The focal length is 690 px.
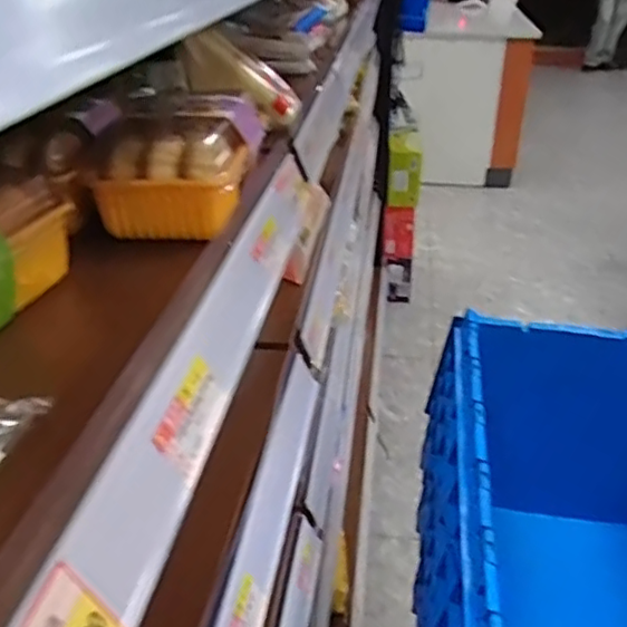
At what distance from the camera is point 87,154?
1.398 ft

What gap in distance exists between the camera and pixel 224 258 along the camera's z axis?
0.408 metres

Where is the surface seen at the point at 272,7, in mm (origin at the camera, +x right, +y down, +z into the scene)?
(-59, -443, 996)

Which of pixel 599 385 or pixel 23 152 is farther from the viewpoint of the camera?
pixel 599 385

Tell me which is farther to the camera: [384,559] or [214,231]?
[384,559]

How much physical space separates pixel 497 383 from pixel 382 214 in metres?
1.547

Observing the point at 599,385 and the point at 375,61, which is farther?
the point at 375,61

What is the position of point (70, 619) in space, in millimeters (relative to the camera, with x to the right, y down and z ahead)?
(-75, 95, 214)

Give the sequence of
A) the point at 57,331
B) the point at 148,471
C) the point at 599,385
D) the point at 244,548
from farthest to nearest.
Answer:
the point at 599,385 > the point at 244,548 > the point at 57,331 > the point at 148,471

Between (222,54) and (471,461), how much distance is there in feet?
1.570

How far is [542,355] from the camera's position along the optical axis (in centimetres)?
110.6

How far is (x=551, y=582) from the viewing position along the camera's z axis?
109.3cm

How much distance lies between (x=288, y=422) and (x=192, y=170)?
0.264 meters

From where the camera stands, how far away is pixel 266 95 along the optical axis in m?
0.609

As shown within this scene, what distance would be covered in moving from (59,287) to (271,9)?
745 millimetres

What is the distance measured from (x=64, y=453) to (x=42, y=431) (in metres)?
0.011

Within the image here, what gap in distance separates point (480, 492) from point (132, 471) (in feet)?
1.644

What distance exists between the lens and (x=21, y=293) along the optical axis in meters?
0.347

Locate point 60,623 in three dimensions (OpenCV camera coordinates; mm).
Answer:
(-77, 94, 210)

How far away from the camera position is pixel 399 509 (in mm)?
2049

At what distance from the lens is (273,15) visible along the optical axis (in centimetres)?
97.9

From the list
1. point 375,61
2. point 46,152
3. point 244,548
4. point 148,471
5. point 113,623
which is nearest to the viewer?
point 113,623

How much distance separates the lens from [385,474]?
207.6 centimetres
